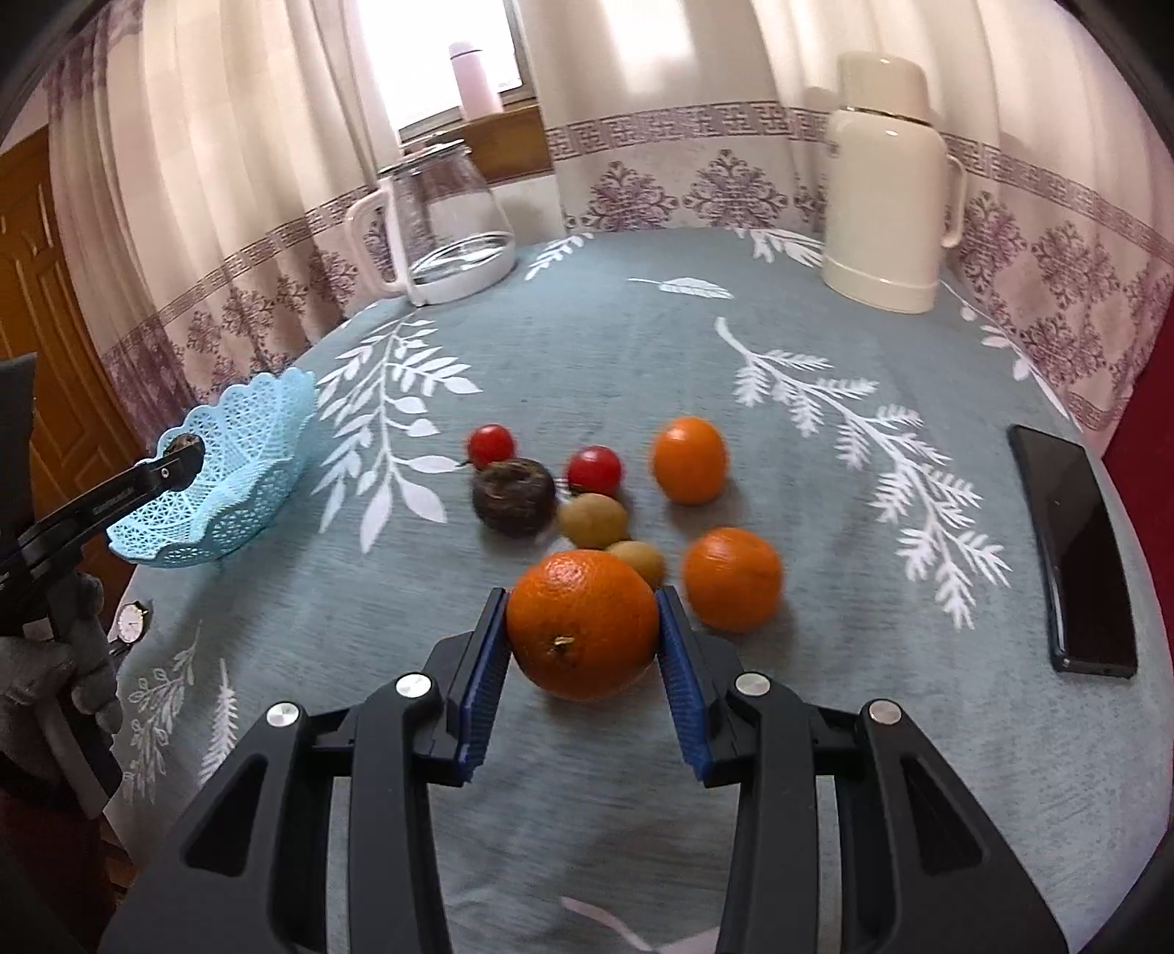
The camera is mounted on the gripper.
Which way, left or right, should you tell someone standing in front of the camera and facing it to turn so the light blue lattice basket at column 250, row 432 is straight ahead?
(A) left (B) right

(B) right

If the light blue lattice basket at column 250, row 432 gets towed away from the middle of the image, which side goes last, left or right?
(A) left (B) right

(B) right

